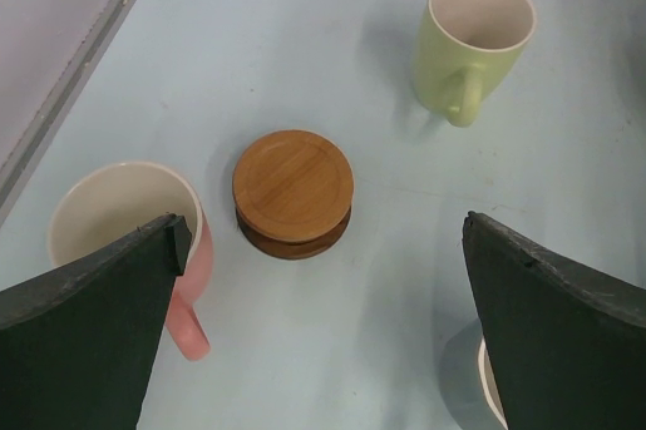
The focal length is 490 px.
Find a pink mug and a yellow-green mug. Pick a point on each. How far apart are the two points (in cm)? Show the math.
Pink mug: pixel (123, 194), depth ≈ 29.7 cm
Yellow-green mug: pixel (479, 16), depth ≈ 40.1 cm
Offset in the image plane ≈ 28.6 cm
Depth offset = 40.1 - 29.7 = 10.4 cm
Total distance = √(offset in the image plane² + depth offset²) = √(28.6² + 10.4²) = 30.4 cm
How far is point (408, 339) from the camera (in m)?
0.346
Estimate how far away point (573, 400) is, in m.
0.084
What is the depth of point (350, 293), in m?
0.358
